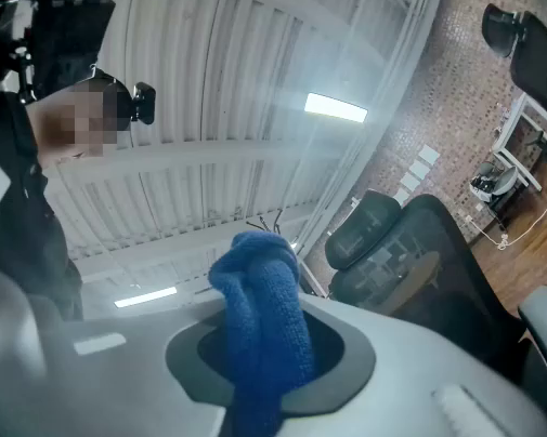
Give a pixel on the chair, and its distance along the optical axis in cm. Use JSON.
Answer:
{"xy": [414, 264], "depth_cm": 41.8}

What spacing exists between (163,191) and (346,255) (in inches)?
89.47

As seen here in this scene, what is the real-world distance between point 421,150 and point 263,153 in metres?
2.532

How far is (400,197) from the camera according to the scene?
246.6 cm

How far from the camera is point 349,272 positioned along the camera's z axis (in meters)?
0.617

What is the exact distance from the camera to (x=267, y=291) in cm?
8.1

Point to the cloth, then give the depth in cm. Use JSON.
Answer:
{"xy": [263, 318], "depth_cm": 7.6}

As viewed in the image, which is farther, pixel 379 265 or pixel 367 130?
pixel 367 130

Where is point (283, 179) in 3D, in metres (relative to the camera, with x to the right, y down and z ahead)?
(0.181, -0.734, 2.970)

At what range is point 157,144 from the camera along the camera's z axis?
1487 millimetres

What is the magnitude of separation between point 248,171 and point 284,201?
1.241 meters

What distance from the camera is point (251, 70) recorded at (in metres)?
1.387

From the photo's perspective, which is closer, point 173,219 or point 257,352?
point 257,352

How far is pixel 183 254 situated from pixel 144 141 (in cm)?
189.9

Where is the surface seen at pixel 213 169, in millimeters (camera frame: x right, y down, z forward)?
(-819, -673, 2113)

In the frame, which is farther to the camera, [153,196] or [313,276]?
[313,276]

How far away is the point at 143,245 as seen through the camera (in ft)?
7.603

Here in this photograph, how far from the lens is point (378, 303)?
498mm

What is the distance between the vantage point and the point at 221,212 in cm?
279.9
